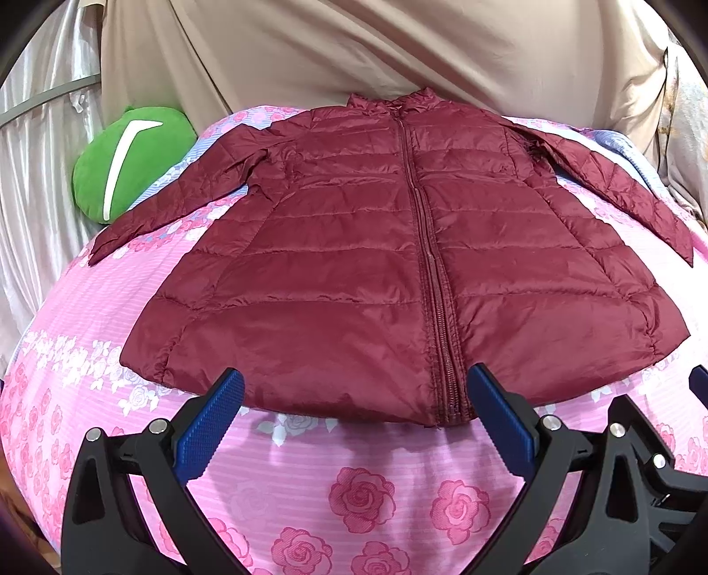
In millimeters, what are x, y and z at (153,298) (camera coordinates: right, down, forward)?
(-224, 8, 250)

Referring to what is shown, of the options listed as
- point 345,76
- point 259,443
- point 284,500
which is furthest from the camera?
point 345,76

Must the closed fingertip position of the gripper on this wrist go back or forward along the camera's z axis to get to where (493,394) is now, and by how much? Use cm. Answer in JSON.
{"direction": "back", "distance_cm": 4.7}

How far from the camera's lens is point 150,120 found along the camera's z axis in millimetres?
482

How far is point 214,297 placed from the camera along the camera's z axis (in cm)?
24.8

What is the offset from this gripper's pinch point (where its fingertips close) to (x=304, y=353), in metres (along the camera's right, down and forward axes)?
(-0.031, 0.008, 0.051)

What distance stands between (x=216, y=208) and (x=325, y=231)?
0.225m

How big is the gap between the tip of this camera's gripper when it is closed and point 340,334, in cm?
6.0

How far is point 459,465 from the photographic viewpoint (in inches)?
5.47

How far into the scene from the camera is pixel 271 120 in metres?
0.698

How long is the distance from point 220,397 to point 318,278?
16.1cm

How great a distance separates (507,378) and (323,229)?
0.234 m

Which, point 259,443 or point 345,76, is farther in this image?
point 345,76

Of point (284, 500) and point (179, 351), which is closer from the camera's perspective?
point (284, 500)

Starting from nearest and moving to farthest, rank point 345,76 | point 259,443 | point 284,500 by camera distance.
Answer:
point 284,500, point 259,443, point 345,76

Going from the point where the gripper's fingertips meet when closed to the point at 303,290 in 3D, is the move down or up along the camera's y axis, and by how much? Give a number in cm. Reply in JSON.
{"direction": "up", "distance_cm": 3.6}

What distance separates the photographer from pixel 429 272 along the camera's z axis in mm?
238

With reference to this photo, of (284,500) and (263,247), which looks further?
(263,247)

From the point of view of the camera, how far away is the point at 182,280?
26.7 centimetres

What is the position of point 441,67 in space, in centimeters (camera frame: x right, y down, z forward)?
(27.1, -66.8, 57.3)

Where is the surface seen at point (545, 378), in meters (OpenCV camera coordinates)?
(0.139, 0.062, 0.151)

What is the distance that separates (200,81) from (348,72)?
0.465m

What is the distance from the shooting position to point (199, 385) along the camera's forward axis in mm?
177

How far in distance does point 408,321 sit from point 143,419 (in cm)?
25.2

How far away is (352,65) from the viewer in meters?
0.601

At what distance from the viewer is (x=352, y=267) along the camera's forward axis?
245 millimetres

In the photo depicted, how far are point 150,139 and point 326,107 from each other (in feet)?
1.787
